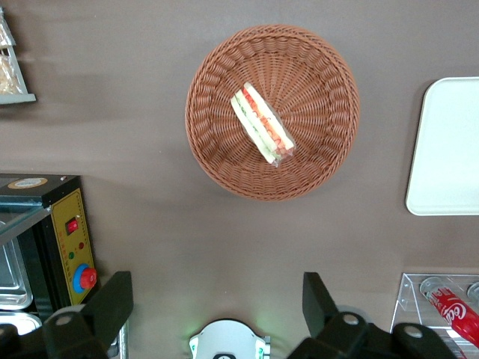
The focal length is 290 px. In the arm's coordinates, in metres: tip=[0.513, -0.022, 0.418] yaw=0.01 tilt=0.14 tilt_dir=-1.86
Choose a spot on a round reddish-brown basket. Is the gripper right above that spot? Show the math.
Round reddish-brown basket: at (217, 149)
Spot straight below the gripper: (242, 147)
Gap right in the image: about -0.048 m
Gap up in the image: about -0.004 m
Image right, in the arm's axes = (cos(yaw), sin(yaw)) = (cos(0.01), sin(0.01)) = (1.000, 0.010)
Image up, in the arm's axes = (-sin(yaw), cos(yaw)) = (-0.010, 1.000)
Move = gap right * image right + gap up * image up = -0.048 * (1.000, 0.010) + (-0.004) * (-0.010, 1.000) = (-0.048, -0.004) m
Target = tip + move = (0.513, -0.022) + (-0.048, -0.004) = (0.465, -0.026) m
Length of the move = sqrt((-0.048)^2 + (-0.004)^2) = 0.048 m
Lined up (within 0.02 m)? 0.048 >= 0.02, so no
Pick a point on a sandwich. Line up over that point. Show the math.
Sandwich: at (261, 126)
Spot straight below the gripper: (242, 147)
Gap right in the image: about 0.032 m
Gap up in the image: about 0.048 m
Image right, in the arm's axes = (cos(yaw), sin(yaw)) = (cos(0.01), sin(0.01)) = (1.000, 0.010)
Image up, in the arm's axes = (-sin(yaw), cos(yaw)) = (-0.010, 1.000)
Move = gap right * image right + gap up * image up = 0.032 * (1.000, 0.010) + 0.048 * (-0.010, 1.000) = (0.032, 0.048) m
Target = tip + move = (0.513, -0.022) + (0.032, 0.048) = (0.545, 0.026) m
Length of the move = sqrt(0.032^2 + 0.048^2) = 0.058 m
Lined up before the move (within 0.02 m)? 0.058 >= 0.02, so no
